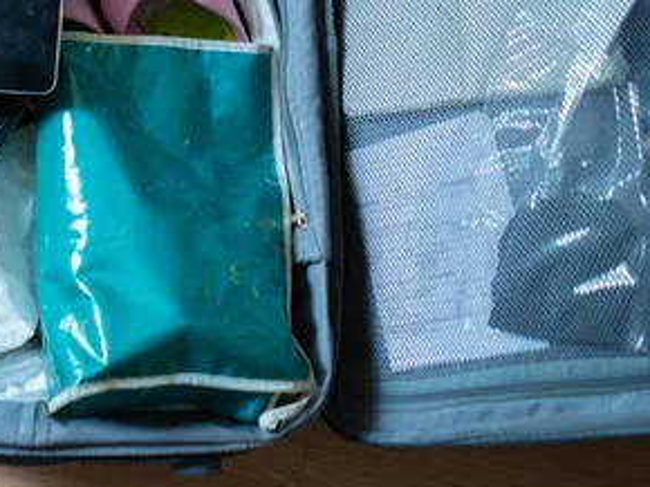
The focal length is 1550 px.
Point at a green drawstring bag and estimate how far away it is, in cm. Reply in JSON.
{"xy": [166, 232], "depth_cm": 104.5}
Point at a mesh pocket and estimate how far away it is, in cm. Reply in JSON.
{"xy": [530, 79], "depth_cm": 103.9}
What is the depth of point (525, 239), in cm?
101.6
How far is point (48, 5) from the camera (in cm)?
106.4
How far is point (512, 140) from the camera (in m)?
1.04
